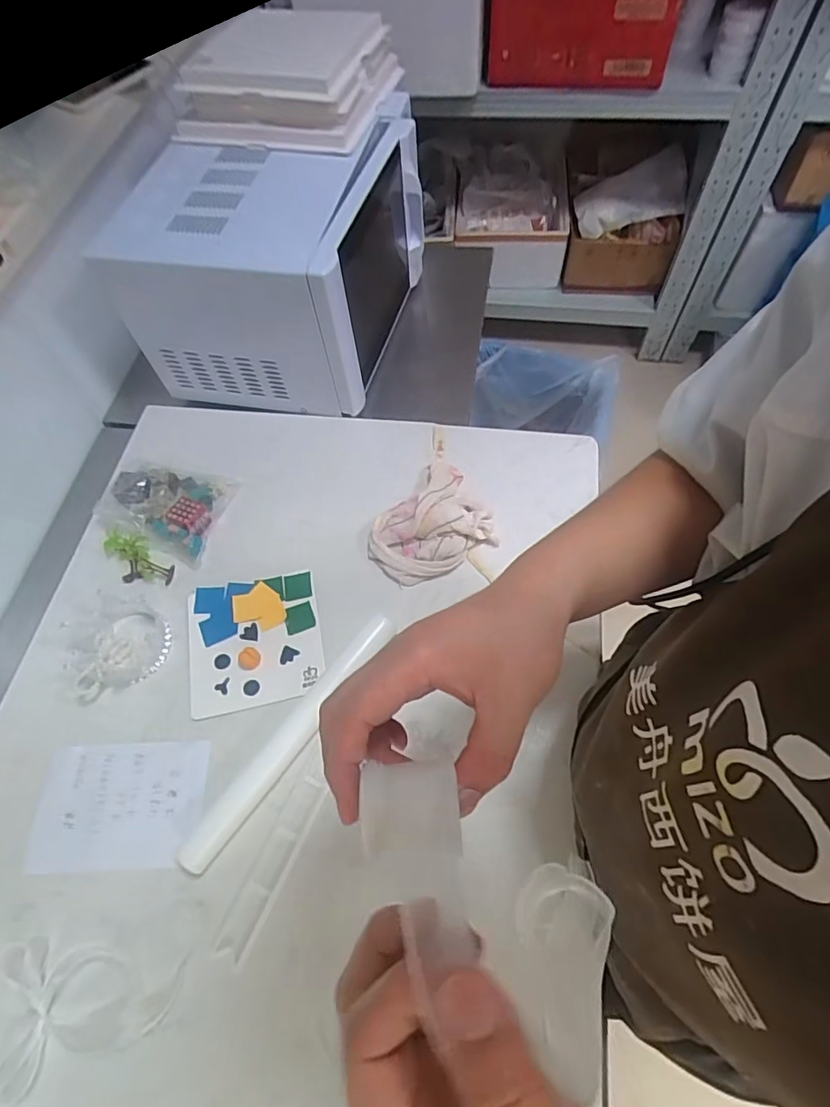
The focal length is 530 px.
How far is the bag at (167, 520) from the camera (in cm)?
74.3
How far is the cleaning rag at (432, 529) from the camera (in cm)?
70.9
